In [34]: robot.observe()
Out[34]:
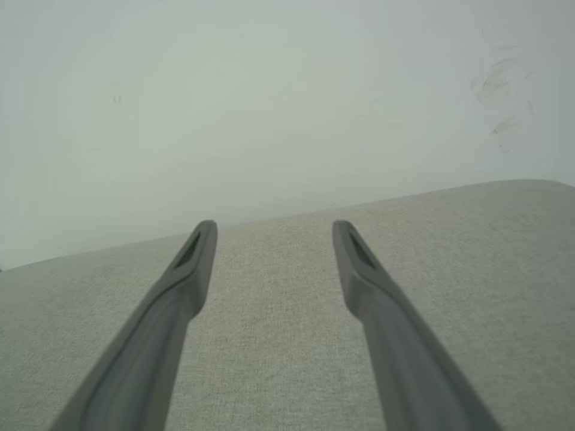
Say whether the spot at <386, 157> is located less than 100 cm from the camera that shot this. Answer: Yes.
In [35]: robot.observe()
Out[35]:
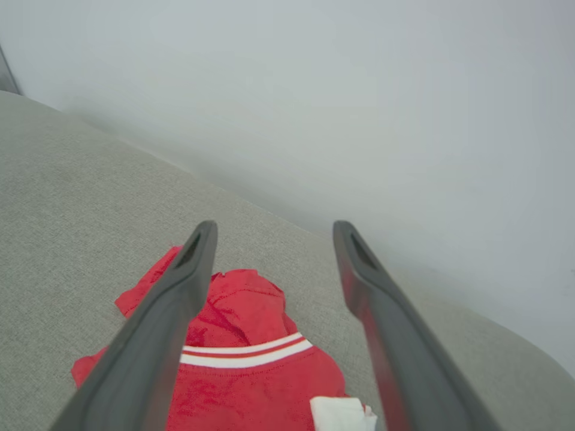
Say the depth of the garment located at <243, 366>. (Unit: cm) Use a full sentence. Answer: Along the camera's viewing axis, the garment located at <243, 366> is 23.3 cm out.
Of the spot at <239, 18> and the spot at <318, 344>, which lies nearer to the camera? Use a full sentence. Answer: Between the spot at <239, 18> and the spot at <318, 344>, the one more in the foreground is the spot at <318, 344>.
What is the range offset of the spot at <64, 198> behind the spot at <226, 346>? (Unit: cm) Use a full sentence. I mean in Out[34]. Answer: Relative to the camera, the spot at <64, 198> is deeper than the spot at <226, 346> by 45.5 cm.
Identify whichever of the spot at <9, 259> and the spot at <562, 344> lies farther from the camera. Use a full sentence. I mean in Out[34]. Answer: Depth comparison of the spot at <9, 259> and the spot at <562, 344>: the farther is the spot at <9, 259>.
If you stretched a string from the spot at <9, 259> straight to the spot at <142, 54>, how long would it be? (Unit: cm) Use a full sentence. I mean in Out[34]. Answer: The distance of the spot at <9, 259> from the spot at <142, 54> is about 78.5 cm.
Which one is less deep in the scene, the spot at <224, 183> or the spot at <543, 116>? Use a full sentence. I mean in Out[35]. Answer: Of the two, the spot at <224, 183> and the spot at <543, 116>, the one nearest the camera is the spot at <543, 116>.
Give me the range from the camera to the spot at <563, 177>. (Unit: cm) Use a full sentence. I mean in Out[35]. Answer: By my estimate, the spot at <563, 177> is 39.0 cm from the camera.
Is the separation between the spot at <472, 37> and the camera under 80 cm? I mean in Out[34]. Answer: Yes.
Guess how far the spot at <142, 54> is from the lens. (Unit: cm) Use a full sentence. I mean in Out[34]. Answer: Seen from the camera, the spot at <142, 54> lies at a depth of 55.7 cm.
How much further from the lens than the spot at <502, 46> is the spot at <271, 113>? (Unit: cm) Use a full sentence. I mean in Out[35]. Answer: Compared with the spot at <502, 46>, the spot at <271, 113> is farther from the lens by 16.9 cm.
